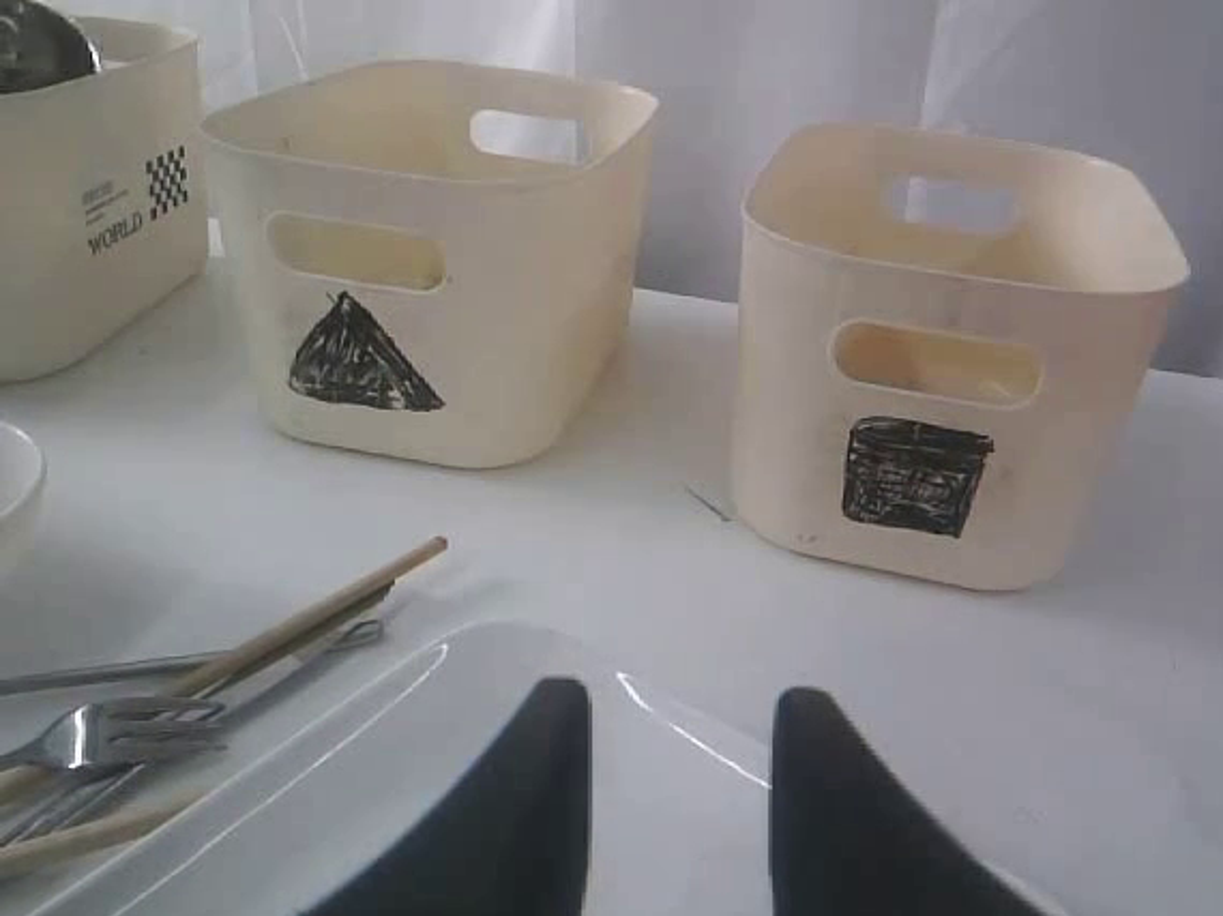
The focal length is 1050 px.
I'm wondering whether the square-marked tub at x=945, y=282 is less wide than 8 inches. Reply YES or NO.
YES
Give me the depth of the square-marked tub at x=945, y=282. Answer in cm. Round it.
35 centimetres, roughly.
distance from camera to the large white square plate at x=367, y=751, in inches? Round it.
13 inches.
